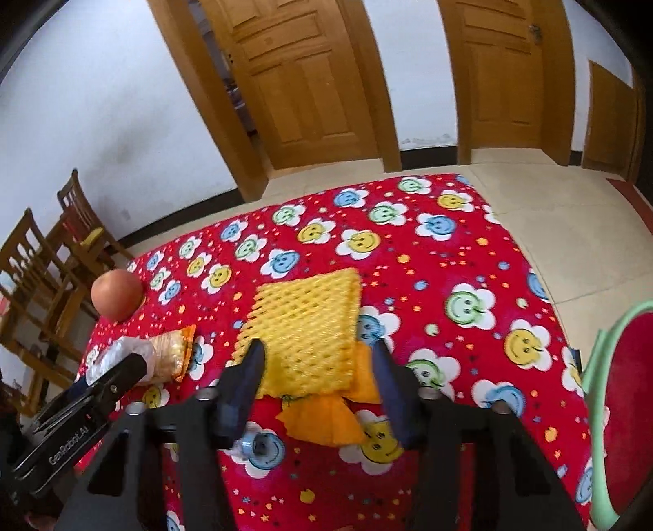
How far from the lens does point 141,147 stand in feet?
3.705

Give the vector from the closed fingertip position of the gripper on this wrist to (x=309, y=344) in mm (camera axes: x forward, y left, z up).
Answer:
(1, 7, 2)

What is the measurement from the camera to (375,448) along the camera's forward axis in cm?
11.4

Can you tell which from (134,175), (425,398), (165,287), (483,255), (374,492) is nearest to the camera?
(425,398)

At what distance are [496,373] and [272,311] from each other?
0.480 feet

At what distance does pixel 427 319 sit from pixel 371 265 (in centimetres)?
6.6

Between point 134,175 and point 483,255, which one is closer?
point 483,255

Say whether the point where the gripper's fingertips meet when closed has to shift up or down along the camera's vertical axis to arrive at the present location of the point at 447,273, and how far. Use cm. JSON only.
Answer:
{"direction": "up", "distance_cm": 4.1}

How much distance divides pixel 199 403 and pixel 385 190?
262 mm

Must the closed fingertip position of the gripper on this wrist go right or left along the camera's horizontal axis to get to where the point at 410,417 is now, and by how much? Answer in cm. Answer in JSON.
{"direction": "right", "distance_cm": 2.7}

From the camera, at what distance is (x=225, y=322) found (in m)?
0.203

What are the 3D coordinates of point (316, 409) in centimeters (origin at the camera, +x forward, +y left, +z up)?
(12.2, 0.3, -6.9)

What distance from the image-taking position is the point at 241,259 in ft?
0.821

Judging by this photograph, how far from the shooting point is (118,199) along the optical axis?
55.37 inches

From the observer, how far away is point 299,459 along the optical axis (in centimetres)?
12.0

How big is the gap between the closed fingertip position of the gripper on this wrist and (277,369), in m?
0.028

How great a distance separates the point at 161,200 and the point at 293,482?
1910 millimetres

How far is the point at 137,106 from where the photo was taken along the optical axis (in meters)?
0.899

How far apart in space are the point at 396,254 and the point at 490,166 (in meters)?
1.484

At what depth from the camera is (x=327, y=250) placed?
0.734ft

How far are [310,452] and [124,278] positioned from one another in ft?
0.962

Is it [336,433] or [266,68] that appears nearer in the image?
[336,433]

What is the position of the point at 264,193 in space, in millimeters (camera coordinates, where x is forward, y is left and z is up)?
(1569, 376, 570)

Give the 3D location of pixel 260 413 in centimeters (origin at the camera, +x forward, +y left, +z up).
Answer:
(14.4, 3.9, -8.7)

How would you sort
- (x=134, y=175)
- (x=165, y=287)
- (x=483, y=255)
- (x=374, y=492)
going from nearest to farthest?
(x=374, y=492) < (x=483, y=255) < (x=165, y=287) < (x=134, y=175)

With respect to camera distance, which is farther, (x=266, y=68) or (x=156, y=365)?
(x=266, y=68)

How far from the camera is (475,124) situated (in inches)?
45.40
